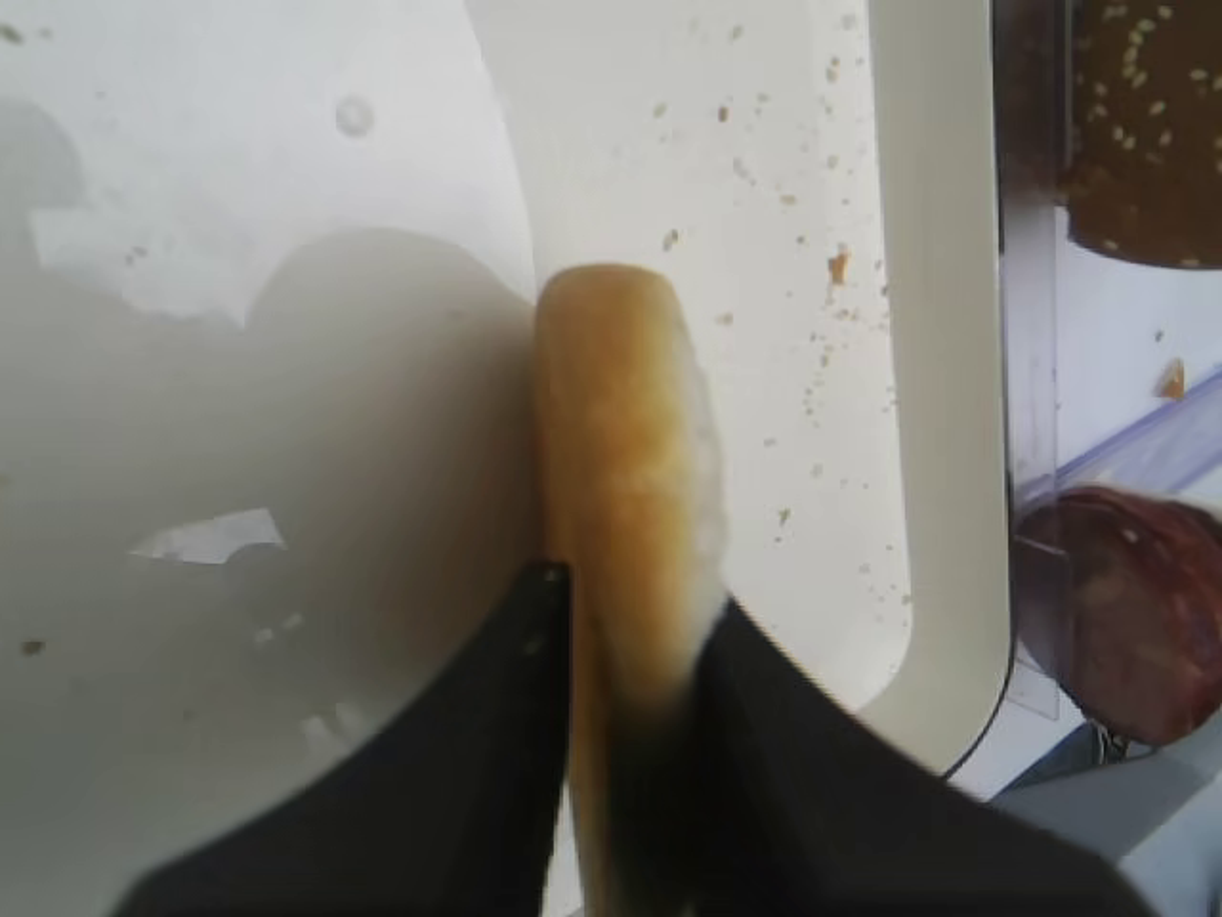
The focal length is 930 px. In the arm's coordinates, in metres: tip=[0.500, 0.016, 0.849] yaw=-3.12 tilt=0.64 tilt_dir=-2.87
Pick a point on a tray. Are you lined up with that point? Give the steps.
Tray: pixel (936, 383)
Spot straight below the gripper: (429, 516)
Offset right in the picture ≈ 0.122 m
Offset up in the picture ≈ 0.011 m
Picture right, in the arm's axes = (cos(yaw), sin(yaw)) = (cos(-3.12), sin(-3.12)) = (-1.000, -0.022)
Picture up, in the arm's axes = (-sin(yaw), cos(yaw)) = (0.022, -1.000)
Move = offset right * picture right + offset up * picture up = 0.122 * (-1.000, -0.022) + 0.011 * (0.022, -1.000) = (-0.122, -0.014) m
Goal = tip + move = (0.500, 0.016) + (-0.122, -0.014) = (0.378, 0.002) m
Distance to move = sqrt((-0.122)^2 + (-0.014)^2) = 0.123 m
Lined up (within 0.02 m)? 0.123 >= 0.02, so no
